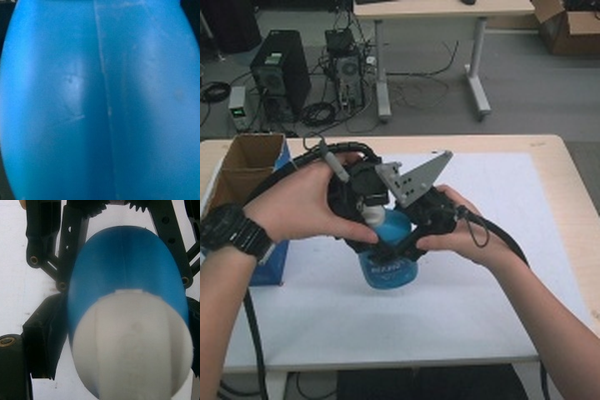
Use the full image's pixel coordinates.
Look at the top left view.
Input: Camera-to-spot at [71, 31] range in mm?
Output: 51
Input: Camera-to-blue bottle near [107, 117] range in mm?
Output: 51
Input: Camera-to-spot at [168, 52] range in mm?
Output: 55
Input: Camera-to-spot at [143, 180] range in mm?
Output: 52
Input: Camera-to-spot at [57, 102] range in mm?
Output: 50
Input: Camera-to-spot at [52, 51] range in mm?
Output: 50
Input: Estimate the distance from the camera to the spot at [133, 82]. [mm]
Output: 52
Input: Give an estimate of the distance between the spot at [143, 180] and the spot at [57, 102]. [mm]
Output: 33
